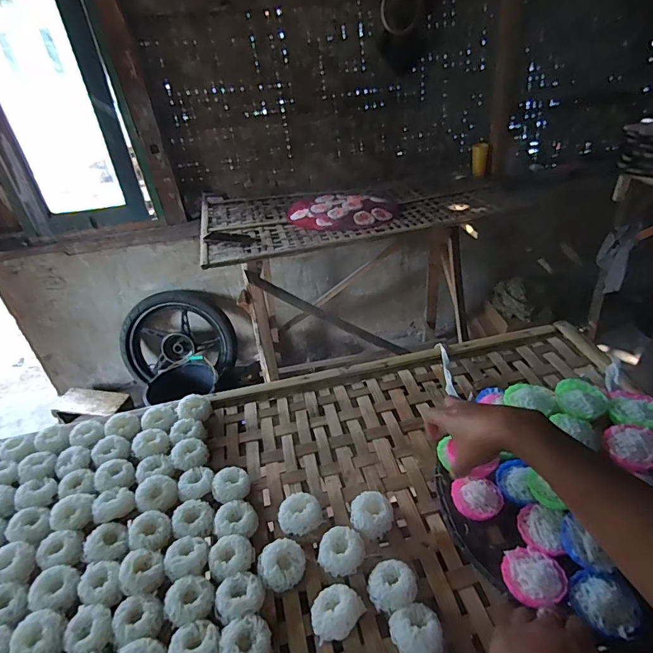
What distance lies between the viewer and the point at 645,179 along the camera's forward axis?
1.746m

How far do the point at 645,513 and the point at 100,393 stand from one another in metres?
2.458

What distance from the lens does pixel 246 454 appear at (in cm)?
65.3

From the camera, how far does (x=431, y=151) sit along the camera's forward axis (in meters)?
2.106

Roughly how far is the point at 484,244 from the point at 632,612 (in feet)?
7.015

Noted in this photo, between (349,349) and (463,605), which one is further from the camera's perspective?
(349,349)

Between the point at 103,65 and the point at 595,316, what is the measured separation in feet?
8.336

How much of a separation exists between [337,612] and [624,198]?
2099mm

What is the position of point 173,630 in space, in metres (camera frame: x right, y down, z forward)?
(-0.160, 0.318, 0.454)

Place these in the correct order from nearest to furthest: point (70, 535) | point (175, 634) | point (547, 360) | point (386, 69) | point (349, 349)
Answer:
point (175, 634) → point (70, 535) → point (547, 360) → point (386, 69) → point (349, 349)

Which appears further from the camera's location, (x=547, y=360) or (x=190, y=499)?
(x=547, y=360)

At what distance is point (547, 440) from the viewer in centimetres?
39.9

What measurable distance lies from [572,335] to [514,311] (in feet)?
5.145

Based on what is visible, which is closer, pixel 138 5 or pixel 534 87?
pixel 138 5

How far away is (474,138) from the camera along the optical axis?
2.092m

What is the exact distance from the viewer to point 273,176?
2.087 metres

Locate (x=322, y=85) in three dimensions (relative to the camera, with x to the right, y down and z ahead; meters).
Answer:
(-0.017, -1.031, 1.885)

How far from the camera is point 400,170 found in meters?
2.147

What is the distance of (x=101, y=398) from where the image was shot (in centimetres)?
225.3

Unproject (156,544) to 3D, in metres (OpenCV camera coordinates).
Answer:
(-0.206, 0.265, 0.529)

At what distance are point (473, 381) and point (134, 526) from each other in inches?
21.72

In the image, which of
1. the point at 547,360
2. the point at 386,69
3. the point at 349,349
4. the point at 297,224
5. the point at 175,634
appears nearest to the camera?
the point at 175,634

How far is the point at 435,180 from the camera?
2162mm
